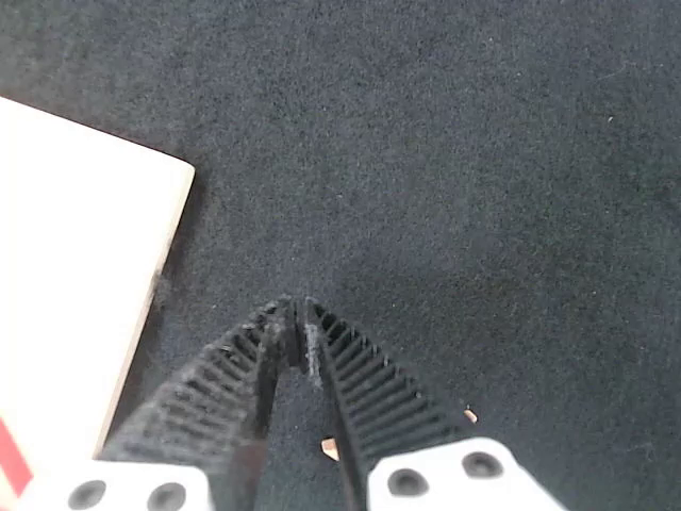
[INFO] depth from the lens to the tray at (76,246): 14 cm.
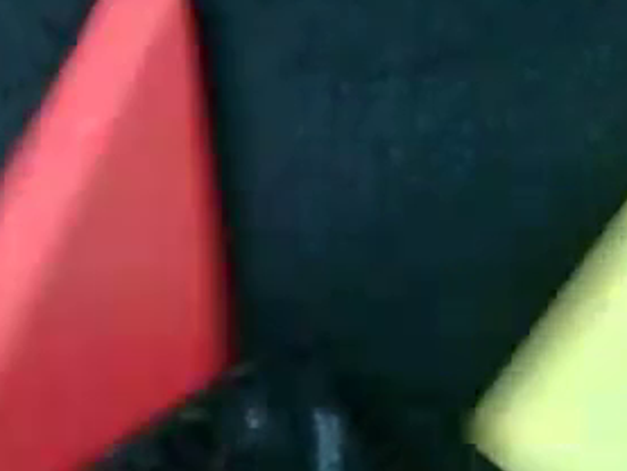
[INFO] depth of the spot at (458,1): 10 cm.
